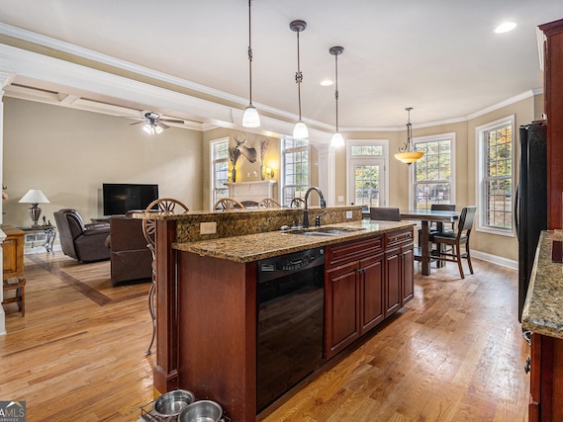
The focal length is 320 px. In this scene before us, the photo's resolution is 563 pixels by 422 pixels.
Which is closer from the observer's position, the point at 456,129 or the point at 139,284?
the point at 139,284

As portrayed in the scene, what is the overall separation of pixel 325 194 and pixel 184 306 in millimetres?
5595

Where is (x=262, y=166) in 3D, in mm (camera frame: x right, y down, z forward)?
(-479, -1133, 8145)

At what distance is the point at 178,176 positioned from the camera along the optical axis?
9.23 meters

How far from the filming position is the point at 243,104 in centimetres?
501

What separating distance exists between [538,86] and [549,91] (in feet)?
11.1

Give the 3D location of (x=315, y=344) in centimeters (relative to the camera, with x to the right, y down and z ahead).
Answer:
(22, 86, 206)

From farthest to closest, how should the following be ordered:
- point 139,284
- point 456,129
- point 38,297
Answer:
point 456,129 → point 139,284 → point 38,297

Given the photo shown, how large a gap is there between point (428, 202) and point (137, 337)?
6220 millimetres

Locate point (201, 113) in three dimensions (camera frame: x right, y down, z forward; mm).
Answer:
(-1120, -1369, 4472)

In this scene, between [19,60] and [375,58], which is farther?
[375,58]

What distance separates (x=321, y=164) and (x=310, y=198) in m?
0.85

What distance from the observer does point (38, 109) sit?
6718 mm

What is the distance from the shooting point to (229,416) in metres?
1.64

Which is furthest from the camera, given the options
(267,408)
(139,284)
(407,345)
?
(139,284)

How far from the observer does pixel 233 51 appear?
11.4 ft

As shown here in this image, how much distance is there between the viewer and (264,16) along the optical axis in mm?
2792

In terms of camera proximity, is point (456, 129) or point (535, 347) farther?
point (456, 129)

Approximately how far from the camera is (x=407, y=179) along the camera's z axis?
7.12m

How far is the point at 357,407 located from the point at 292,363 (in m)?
0.43

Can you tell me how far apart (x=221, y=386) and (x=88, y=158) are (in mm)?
7421

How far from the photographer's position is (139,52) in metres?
3.44

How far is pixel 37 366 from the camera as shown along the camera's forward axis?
2231 mm
